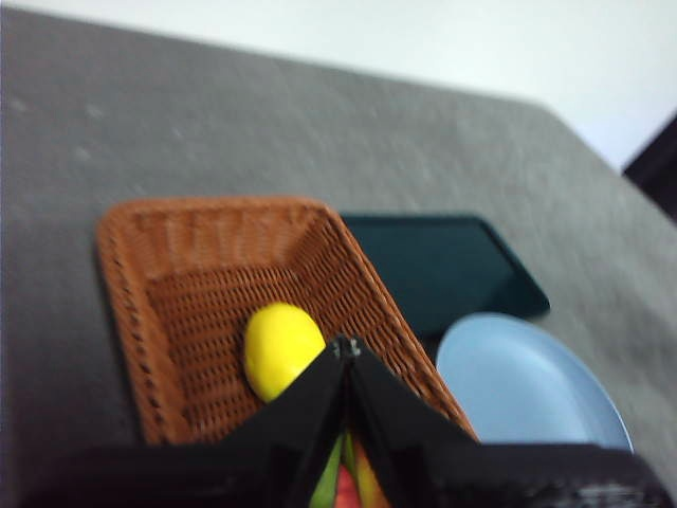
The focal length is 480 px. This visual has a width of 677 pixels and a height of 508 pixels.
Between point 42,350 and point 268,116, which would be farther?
point 268,116

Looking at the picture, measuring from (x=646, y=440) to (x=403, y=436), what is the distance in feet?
1.730

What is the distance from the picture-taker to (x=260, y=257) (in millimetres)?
423

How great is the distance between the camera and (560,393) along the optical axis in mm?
479

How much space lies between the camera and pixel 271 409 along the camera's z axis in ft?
0.297

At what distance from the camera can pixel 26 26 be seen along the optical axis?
54.0 cm

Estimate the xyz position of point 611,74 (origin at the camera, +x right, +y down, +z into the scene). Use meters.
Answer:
(0.600, -0.408, 1.092)

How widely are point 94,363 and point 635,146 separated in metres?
1.488

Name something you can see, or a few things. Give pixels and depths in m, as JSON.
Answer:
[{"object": "small yellow lemon", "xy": [279, 348], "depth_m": 0.312}, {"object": "brown wicker basket", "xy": [190, 264], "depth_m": 0.388}]

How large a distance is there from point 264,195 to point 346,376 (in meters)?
0.414

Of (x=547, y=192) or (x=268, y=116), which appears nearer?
(x=268, y=116)

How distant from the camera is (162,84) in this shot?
56.9 centimetres

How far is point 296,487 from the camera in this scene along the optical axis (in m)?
0.069

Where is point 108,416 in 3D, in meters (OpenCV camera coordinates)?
(-0.149, 0.101, 0.303)

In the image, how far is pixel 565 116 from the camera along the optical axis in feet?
3.804

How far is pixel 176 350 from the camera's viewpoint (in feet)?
1.105

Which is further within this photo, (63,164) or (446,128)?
(446,128)

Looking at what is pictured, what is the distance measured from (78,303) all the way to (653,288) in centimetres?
74.1
